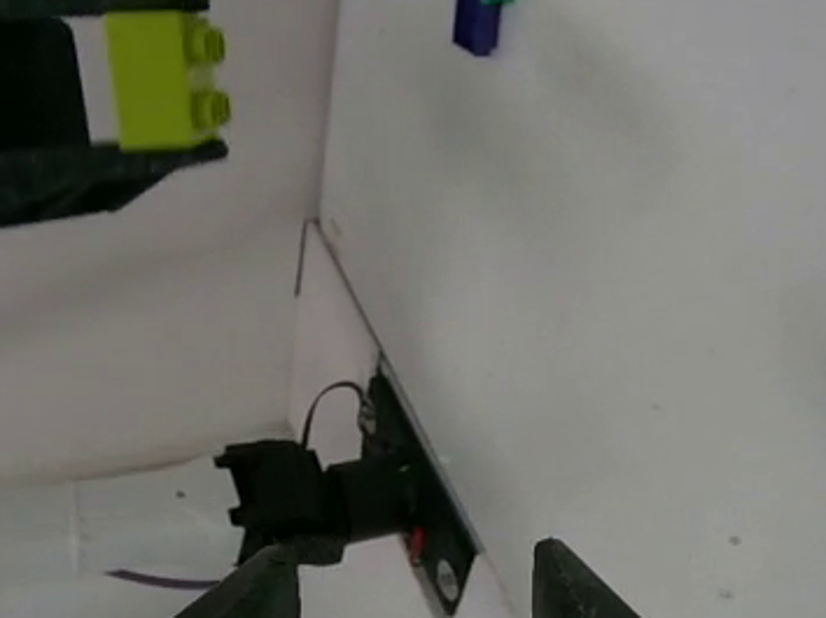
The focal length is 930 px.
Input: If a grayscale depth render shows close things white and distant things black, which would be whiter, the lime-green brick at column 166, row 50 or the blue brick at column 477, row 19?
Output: The lime-green brick
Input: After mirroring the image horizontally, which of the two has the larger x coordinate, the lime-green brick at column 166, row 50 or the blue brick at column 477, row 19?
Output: The lime-green brick
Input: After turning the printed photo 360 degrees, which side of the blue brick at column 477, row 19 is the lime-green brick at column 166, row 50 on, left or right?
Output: Left
